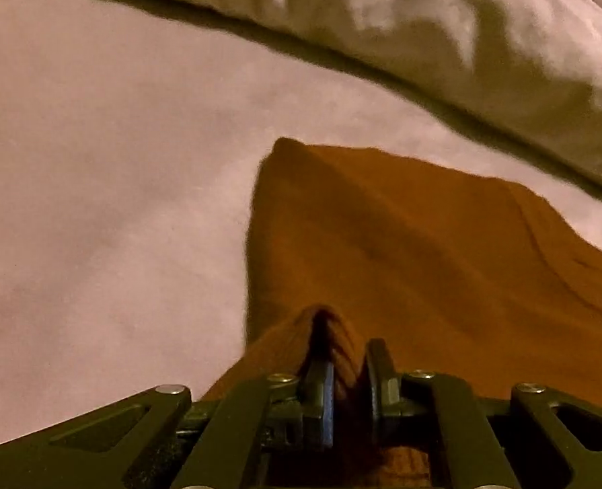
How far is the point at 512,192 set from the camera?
318 mm

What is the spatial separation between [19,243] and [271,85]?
20.0 centimetres

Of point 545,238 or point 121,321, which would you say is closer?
point 121,321

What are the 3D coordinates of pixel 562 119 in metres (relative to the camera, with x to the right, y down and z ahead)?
(0.214, -0.103, 0.367)

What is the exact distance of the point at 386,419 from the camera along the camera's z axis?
0.099 metres

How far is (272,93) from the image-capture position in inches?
12.99

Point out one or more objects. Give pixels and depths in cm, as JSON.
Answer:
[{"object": "rust-orange shirt", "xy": [476, 271], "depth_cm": 27.2}, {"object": "purple bedspread", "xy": [6, 192], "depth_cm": 21.7}]

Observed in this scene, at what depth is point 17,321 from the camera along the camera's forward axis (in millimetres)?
184

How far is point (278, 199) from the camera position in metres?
0.252

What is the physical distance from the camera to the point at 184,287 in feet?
0.729

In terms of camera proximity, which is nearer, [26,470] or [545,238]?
[26,470]

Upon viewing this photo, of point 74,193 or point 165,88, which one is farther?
point 165,88

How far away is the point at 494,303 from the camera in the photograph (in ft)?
0.874

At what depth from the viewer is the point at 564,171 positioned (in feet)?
1.336

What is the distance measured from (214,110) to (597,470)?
28.3 centimetres

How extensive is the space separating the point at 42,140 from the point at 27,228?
5.8cm

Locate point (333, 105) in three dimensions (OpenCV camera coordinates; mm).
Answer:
(22, -98, 346)

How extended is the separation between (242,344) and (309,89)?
203 mm
